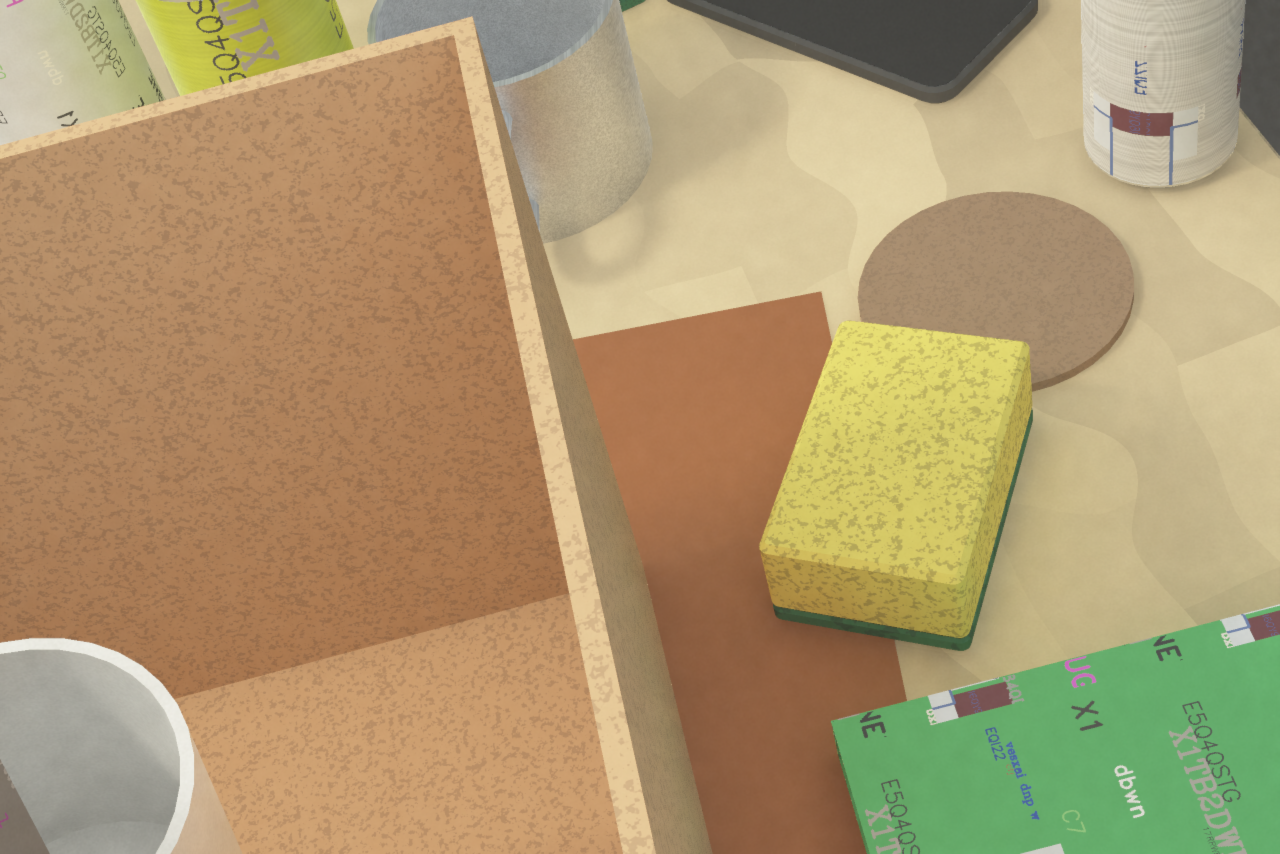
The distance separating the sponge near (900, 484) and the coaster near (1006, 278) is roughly 123 mm.
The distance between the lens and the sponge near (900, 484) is 584 mm.
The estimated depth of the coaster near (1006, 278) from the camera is 675 mm.
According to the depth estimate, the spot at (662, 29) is 804 mm from the camera.
